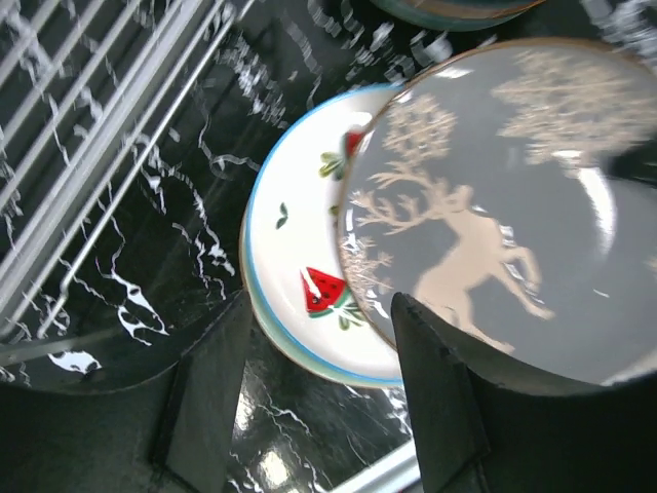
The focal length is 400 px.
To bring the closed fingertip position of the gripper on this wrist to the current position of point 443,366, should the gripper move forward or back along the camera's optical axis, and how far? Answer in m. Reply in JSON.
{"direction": "back", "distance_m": 0.063}

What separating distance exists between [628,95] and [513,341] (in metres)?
0.15

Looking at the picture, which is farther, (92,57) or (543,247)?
(92,57)

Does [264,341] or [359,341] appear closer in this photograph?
[359,341]

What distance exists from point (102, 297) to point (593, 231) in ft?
1.09

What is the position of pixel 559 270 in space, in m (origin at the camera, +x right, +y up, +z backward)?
(0.144, -0.013, -0.249)

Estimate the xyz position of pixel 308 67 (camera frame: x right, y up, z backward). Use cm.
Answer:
(-1.7, 14.6, -31.8)

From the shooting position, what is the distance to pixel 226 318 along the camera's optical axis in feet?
0.36

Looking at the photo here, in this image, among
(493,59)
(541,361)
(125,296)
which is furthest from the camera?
(125,296)

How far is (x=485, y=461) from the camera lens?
6.8cm

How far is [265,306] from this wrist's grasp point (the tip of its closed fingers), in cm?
12.7

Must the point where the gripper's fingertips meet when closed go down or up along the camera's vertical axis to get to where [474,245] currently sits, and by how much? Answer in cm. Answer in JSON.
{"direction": "up", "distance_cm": 2.2}

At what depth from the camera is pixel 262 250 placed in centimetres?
27.1

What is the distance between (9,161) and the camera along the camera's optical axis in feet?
0.96

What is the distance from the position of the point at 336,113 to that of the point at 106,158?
0.580ft

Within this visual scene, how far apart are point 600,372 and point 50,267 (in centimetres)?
37.1

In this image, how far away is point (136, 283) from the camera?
0.964 ft

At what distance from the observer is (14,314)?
286mm

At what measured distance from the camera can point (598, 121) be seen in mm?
223

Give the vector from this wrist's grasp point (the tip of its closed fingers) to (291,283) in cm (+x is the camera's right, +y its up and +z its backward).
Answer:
(-2.5, -0.4, -12.6)

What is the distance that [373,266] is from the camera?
0.27 metres

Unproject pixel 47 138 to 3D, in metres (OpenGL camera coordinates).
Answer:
(-0.212, 0.084, -0.297)

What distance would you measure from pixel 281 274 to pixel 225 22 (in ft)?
0.69

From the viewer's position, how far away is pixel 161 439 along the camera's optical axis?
0.214 feet

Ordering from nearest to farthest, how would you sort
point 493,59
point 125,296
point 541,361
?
point 493,59 < point 541,361 < point 125,296

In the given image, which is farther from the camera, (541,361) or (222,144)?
(222,144)
